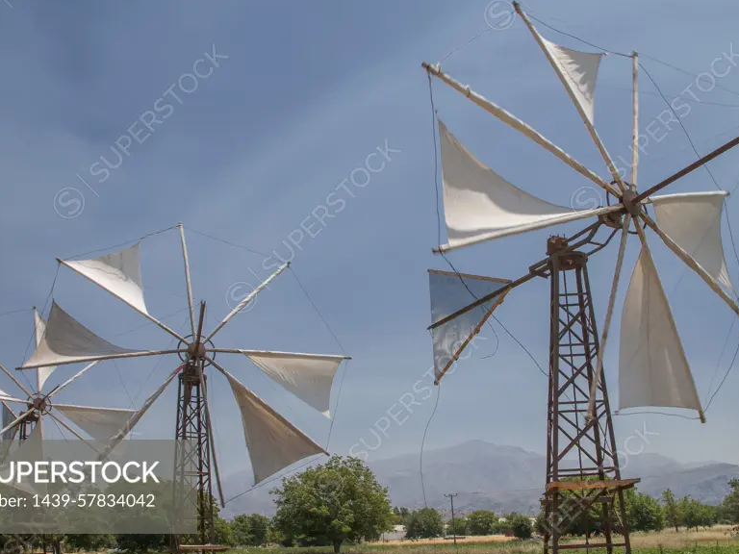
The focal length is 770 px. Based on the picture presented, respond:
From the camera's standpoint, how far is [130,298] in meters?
22.1

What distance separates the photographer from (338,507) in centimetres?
5828

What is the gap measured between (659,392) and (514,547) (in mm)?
37479

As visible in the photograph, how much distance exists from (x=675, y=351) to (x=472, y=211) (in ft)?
14.8

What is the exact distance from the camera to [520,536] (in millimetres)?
78596

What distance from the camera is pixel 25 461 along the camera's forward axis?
87.0 ft

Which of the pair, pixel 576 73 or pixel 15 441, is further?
pixel 15 441

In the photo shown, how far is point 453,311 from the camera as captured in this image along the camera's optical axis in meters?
15.9

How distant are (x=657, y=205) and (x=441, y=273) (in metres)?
4.44

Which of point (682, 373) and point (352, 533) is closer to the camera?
point (682, 373)

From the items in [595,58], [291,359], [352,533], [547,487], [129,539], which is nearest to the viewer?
[547,487]

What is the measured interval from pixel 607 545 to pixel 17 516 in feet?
64.2

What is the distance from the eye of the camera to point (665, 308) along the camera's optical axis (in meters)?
13.8

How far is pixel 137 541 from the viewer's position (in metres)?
69.2

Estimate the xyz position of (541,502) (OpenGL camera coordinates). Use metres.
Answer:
(3.00, -3.93, -13.34)

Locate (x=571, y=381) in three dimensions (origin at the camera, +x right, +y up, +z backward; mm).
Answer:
(3621, -1873, -13666)

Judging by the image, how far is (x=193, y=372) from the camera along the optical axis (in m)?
21.1

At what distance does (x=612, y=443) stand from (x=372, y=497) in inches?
1914

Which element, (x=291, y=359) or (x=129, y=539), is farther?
(x=129, y=539)

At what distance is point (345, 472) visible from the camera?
6027cm

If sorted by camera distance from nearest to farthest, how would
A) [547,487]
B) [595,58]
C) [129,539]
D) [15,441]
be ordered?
[547,487]
[595,58]
[15,441]
[129,539]

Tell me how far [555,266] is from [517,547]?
37.9 m

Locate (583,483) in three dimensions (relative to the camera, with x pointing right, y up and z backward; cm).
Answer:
(355, -342, -1266)
